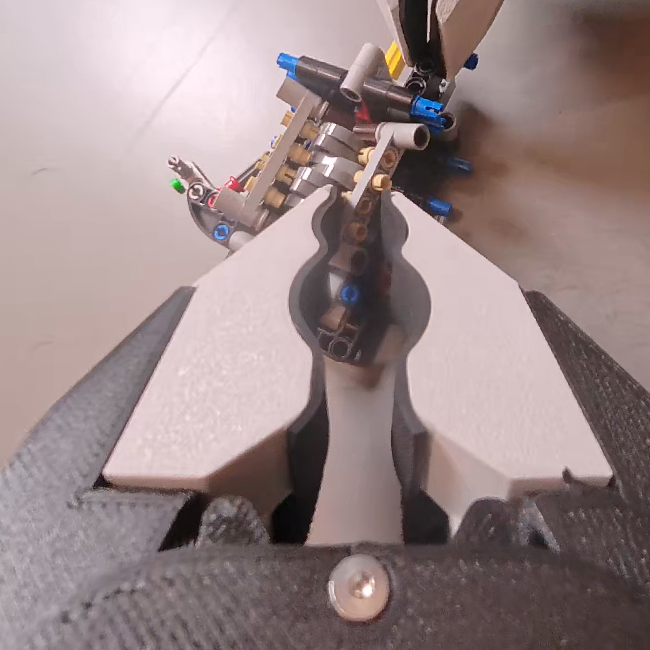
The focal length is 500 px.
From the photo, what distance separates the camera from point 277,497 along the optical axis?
7.8 cm

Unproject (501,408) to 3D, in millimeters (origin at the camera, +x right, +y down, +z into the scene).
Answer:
(26, 11, 74)

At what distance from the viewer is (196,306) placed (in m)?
0.094

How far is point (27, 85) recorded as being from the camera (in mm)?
234

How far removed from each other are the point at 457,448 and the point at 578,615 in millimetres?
22

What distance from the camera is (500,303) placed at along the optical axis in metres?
0.091

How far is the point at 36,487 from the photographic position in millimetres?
70

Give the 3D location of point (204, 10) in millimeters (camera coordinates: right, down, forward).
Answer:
(-53, -140, 207)

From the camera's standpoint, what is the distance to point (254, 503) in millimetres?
75

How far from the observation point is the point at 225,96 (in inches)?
7.83

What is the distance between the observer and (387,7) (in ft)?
0.422

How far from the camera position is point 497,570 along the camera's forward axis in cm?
5.5

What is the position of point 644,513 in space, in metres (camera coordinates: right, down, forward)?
(0.039, 0.022, 0.062)
